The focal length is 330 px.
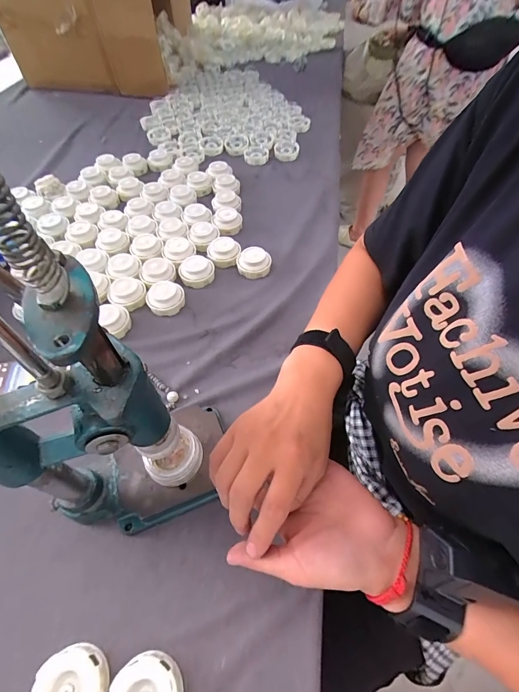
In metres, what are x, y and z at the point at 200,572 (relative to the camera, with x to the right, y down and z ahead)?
(-0.062, 0.241, 0.356)

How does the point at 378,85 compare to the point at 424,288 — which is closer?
the point at 424,288

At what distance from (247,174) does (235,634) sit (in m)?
0.86

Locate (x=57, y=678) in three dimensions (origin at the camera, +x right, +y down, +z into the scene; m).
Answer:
(-0.180, 0.296, 0.298)

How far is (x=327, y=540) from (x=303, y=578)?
0.03m

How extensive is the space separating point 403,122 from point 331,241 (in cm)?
100.3

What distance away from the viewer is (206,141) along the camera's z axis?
36.14 inches

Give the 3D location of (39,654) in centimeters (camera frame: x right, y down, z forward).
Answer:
(-21.1, 29.5, 32.0)

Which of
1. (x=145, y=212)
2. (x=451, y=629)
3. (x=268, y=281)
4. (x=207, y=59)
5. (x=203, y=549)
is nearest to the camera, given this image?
(x=451, y=629)

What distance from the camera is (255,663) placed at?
12.29 inches

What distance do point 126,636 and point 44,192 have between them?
841 mm

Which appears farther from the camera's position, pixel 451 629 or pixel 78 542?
pixel 78 542

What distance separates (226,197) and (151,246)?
0.701 ft

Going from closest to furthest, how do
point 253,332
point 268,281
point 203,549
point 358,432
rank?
point 203,549
point 358,432
point 253,332
point 268,281

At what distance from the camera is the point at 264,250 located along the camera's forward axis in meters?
0.63

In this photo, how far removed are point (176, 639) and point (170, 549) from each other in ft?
0.25

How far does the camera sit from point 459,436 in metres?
0.22

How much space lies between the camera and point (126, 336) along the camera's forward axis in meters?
0.54

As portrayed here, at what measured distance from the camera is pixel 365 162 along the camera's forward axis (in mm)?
1403

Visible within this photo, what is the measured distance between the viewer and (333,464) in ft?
0.95

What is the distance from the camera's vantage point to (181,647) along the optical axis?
1.041ft

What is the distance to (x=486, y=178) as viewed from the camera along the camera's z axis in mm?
234

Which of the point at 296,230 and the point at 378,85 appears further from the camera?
the point at 378,85
